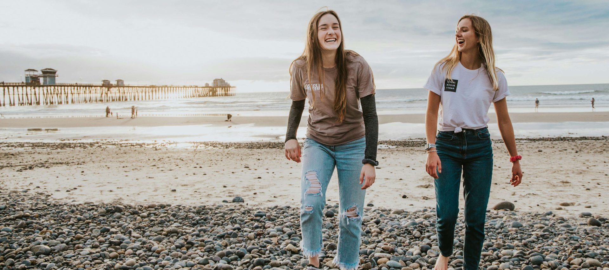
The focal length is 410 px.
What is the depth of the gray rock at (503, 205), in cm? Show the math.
Edge pixels: (493, 207), (514, 208)
Actual span ≈ 29.5 cm
Span in the image = √((514 - 493)² + (208 - 207)²) = 21 px
Depth = focal length · actual span / span in the image = 410 · 29.5 / 21 = 576.0 cm
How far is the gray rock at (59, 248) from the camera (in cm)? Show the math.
Edge pixels: (51, 249), (68, 247)
Actual span ≈ 17.0 cm
Span in the image = √((68 - 51)² + (249 - 247)²) = 17 px
Depth = focal length · actual span / span in the image = 410 · 17.0 / 17 = 410.0 cm
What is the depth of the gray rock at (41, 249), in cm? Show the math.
Edge pixels: (31, 248), (50, 250)
Actual span ≈ 19.4 cm
Span in the image = √((50 - 31)² + (250 - 248)²) = 19 px
Depth = focal length · actual span / span in the image = 410 · 19.4 / 19 = 418.6 cm
